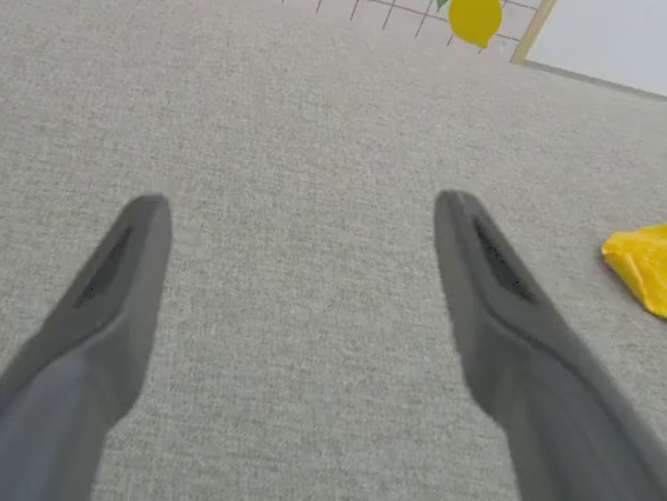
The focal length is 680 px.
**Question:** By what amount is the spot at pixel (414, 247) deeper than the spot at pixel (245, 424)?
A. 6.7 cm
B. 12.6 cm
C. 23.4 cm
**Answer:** A

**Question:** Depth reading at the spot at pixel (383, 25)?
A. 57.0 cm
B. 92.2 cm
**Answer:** B

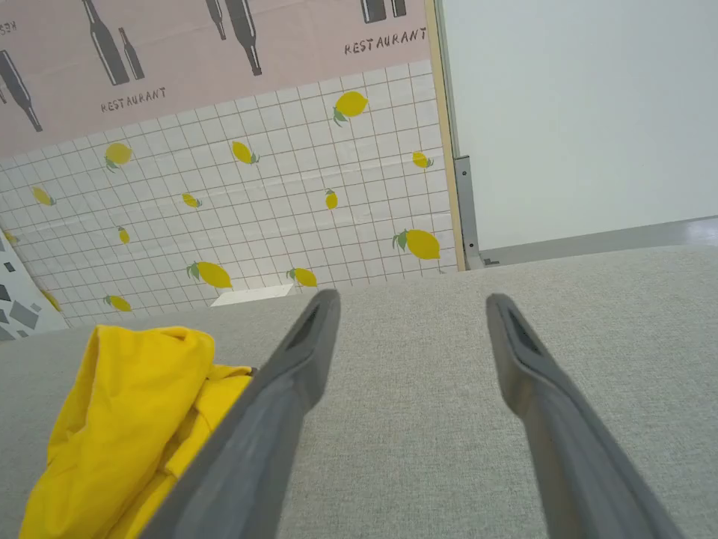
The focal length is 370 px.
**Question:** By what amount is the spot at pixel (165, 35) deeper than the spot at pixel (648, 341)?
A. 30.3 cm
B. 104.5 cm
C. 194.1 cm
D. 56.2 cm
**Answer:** D

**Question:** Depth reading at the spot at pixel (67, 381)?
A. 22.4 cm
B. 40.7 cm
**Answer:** B

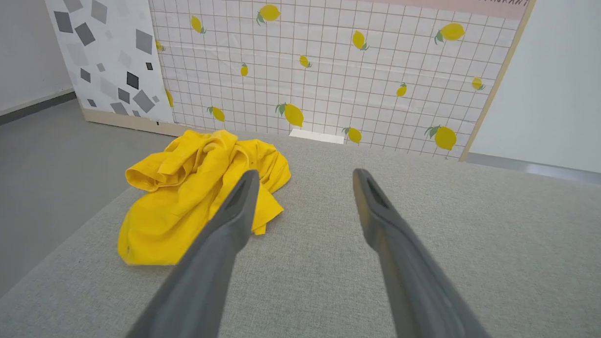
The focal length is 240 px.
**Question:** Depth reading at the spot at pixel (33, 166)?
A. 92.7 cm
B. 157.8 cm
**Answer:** A

